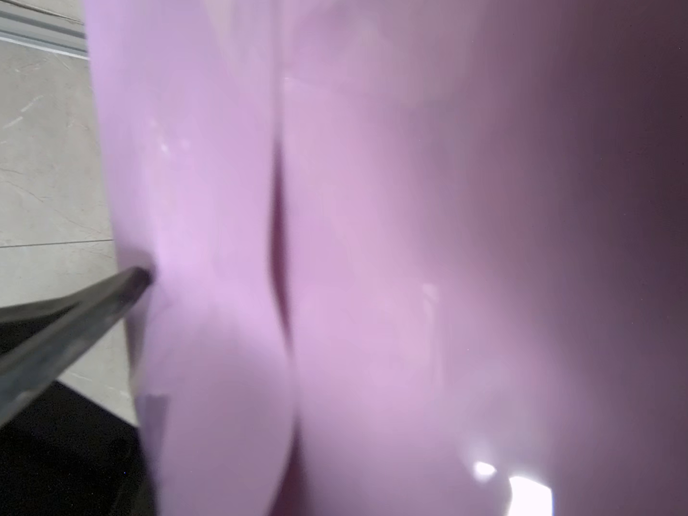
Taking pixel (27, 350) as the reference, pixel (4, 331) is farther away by 2.3 centimetres.
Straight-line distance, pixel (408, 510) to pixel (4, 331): 12.1 centimetres.
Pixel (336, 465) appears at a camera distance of 7.8 centimetres.
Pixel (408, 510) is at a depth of 8.3 centimetres.
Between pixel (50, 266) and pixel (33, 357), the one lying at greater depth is pixel (50, 266).
